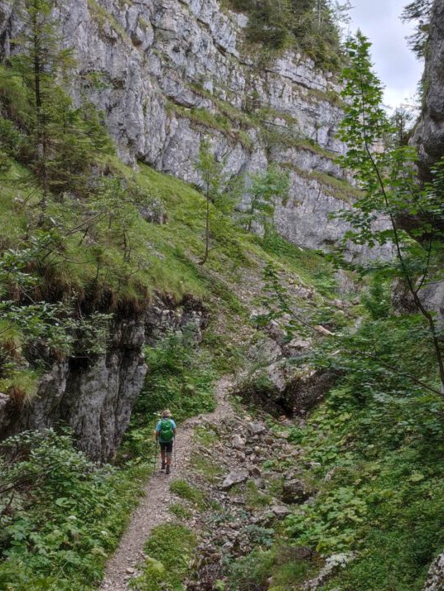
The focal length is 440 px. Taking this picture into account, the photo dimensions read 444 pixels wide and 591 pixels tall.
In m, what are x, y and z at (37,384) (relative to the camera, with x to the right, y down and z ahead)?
(-3.23, 1.56, 7.89)

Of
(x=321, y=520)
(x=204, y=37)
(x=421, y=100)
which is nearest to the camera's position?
(x=321, y=520)

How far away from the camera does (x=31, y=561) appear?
249 inches

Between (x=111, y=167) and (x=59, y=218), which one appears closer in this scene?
(x=59, y=218)

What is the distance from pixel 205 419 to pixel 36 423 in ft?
20.9

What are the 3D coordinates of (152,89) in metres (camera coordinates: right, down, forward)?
(-4.66, -14.01, 29.90)

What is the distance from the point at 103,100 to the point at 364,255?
24325 mm

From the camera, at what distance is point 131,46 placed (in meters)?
26.9

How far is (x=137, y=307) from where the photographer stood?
11759 mm

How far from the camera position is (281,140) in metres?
41.4

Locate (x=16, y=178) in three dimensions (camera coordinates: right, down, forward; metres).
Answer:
(-5.22, -3.01, 11.43)

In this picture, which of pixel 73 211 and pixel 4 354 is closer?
pixel 4 354

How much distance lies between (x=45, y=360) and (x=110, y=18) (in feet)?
80.1

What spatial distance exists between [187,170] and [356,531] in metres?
28.5

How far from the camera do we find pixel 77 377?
388 inches

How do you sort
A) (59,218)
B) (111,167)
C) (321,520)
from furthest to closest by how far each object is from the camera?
(111,167) → (59,218) → (321,520)

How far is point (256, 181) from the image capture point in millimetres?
32436

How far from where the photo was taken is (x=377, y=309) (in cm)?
1627

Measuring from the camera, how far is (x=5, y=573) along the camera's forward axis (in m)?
5.49

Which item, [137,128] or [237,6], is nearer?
[137,128]

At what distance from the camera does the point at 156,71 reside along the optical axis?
33292mm

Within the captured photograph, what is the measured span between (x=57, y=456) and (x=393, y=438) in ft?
25.0

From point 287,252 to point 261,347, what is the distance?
19.2 metres
